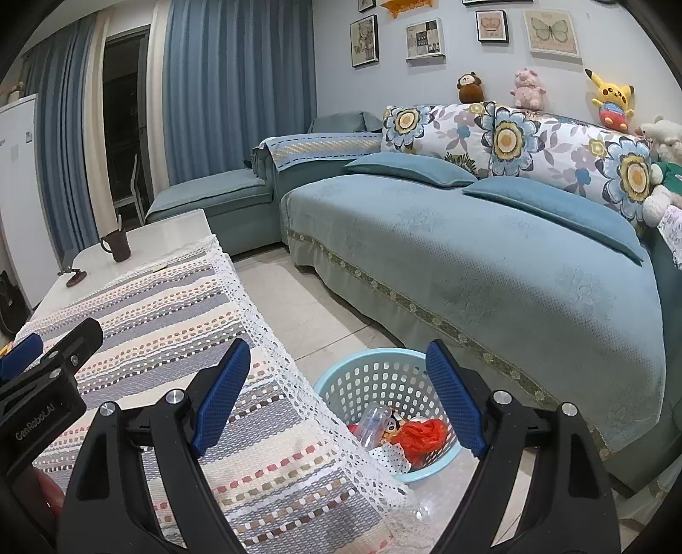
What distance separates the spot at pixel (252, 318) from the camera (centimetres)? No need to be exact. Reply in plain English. About 37 cm.
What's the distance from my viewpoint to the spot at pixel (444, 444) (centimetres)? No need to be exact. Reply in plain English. 36 cm from the camera.
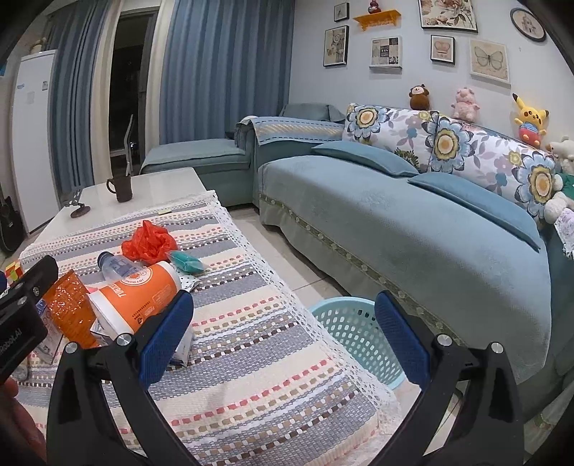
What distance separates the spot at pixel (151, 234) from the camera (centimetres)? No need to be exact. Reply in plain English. About 34 cm.
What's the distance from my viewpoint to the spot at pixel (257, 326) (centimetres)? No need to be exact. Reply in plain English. 27 cm from the camera.
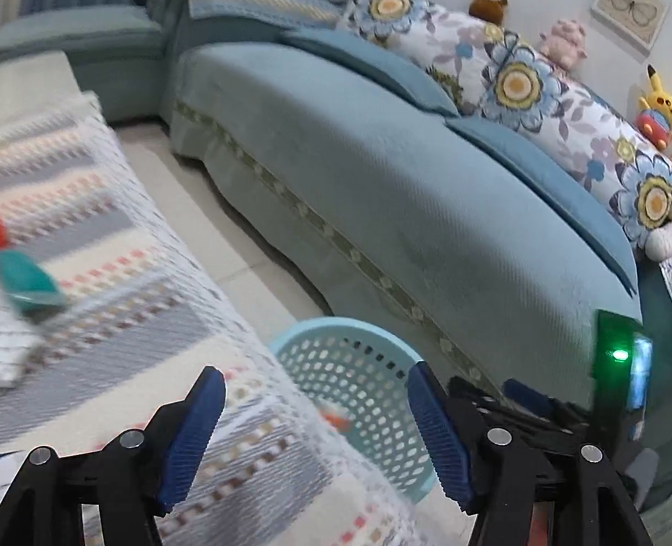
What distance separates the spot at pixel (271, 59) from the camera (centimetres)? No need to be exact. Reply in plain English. About 80 cm.
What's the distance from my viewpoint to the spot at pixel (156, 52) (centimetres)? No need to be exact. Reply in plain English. 90 cm from the camera.
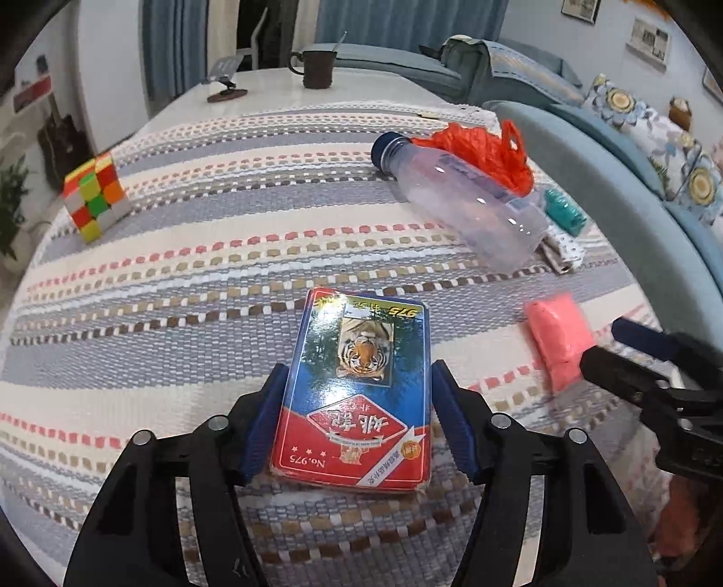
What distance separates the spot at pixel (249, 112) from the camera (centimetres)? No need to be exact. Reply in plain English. About 34 cm.
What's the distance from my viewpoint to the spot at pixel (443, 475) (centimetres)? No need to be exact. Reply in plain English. 10 cm from the camera.
